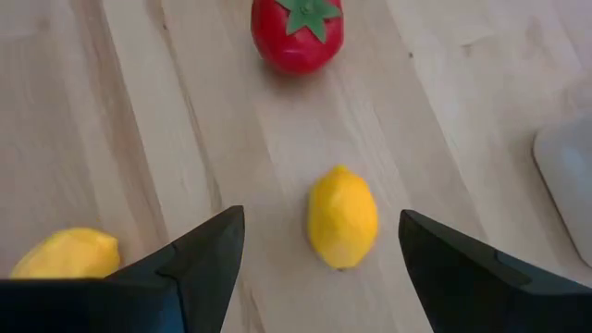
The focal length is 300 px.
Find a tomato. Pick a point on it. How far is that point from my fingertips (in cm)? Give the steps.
Where the fingertips would meet: pixel (326, 218), depth ≈ 10.9 cm
Tomato: pixel (297, 33), depth ≈ 19.4 cm
Ahead = object depth − fingertip depth = 19.4 − 10.9 = 8.5 cm
Right of the fingertips ≈ -1.0 cm
Down from the fingertips ≈ -10.5 cm
Straight-line distance = √(ahead² + right² + down²) = √(8.5² + (-1.0)² + (-10.5)²) = 13.5 cm
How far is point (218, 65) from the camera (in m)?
0.251
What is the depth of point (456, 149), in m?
0.244
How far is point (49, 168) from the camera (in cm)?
23.6
